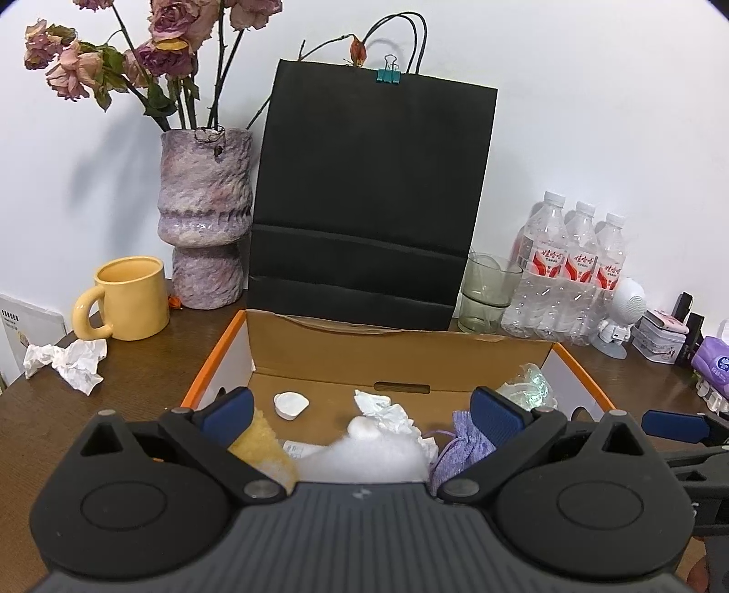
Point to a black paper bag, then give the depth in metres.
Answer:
(374, 205), 0.366 metres

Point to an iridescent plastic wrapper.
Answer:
(529, 388)

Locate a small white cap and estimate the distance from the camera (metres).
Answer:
[290,405], 0.283 metres

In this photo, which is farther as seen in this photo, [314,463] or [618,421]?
[314,463]

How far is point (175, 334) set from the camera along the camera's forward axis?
37.1 cm

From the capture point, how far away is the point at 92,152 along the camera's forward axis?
1.438 feet

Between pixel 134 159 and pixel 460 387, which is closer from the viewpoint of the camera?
pixel 460 387

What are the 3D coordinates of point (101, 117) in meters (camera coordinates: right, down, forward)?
(-0.480, -0.344, 0.411)

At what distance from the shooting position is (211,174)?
1.150 ft

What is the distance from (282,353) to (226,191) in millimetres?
210

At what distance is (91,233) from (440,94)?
2.153ft

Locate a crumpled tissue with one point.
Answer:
(69, 361)

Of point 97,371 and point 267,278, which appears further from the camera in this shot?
point 267,278

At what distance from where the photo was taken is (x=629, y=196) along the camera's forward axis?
1.408 ft

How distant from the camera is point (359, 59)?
1.073ft

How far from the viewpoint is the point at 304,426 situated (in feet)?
0.909

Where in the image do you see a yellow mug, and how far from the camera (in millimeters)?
(128,304), 319 millimeters

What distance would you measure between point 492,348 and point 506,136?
0.311 metres

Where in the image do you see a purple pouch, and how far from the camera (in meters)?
[460,447], 0.235 meters

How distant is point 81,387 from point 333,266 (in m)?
0.311

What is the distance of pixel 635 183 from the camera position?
417 millimetres

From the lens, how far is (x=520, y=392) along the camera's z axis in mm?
258

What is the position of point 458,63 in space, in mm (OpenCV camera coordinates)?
(135, -341, 376)
